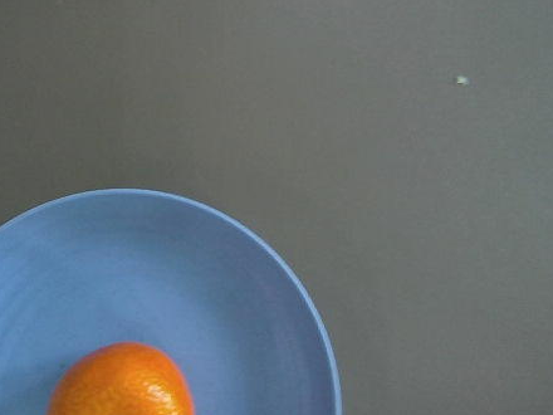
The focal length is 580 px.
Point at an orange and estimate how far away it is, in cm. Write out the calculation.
Pixel: (122, 406)
Edges: (49, 406), (192, 406)
Span in pixels = 192 − 49 = 143 px
True span ≈ 7.2 cm
Depth = focal length × true span / span in pixels = 580 × 7.2 / 143 = 29.2 cm
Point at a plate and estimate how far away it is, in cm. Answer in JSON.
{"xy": [93, 269], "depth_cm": 33.0}
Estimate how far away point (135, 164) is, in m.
0.345
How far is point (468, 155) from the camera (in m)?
0.344
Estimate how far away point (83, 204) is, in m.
0.312
